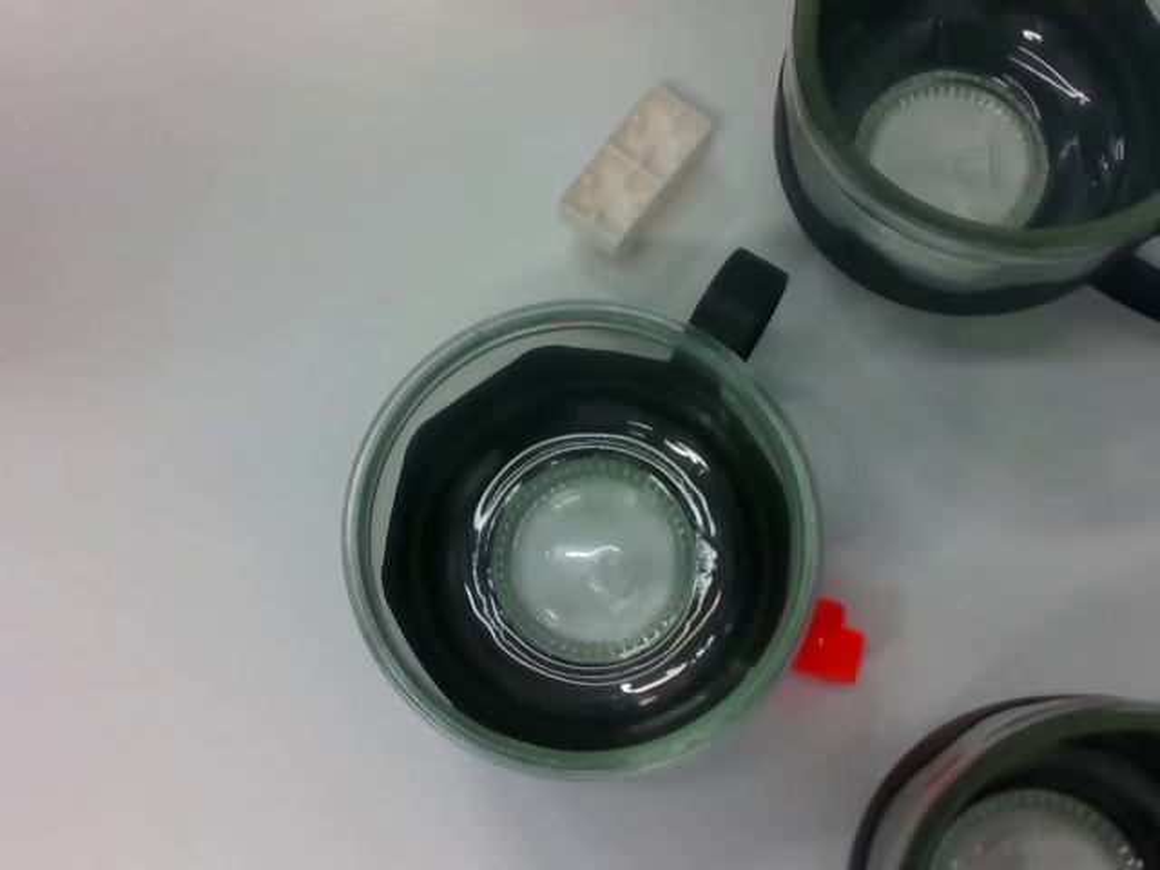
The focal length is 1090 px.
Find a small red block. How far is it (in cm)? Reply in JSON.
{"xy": [831, 644], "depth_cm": 20.6}
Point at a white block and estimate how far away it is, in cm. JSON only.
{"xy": [633, 169], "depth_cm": 22.9}
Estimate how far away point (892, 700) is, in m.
0.212
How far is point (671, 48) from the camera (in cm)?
24.0
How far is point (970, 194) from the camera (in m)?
0.230
